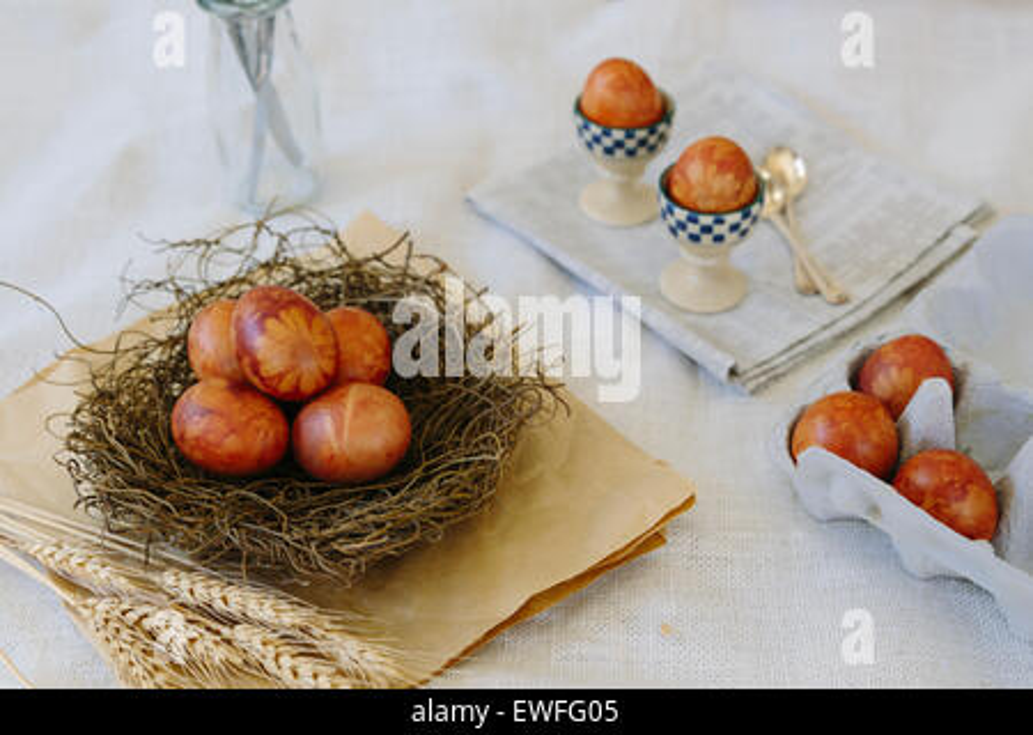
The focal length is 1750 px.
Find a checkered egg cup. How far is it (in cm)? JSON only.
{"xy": [708, 221], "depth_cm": 93.2}
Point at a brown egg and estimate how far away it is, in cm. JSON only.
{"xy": [352, 435], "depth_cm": 79.0}
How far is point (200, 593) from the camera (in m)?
0.758
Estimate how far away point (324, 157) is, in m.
1.093
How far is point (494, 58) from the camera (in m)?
1.173
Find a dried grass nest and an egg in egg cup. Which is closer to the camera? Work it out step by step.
Dried grass nest: at (288, 499), depth ≈ 79.9 cm
Egg in egg cup: at (705, 253), depth ≈ 95.4 cm
Comparison: 79.9 < 95.4
Closer: dried grass nest
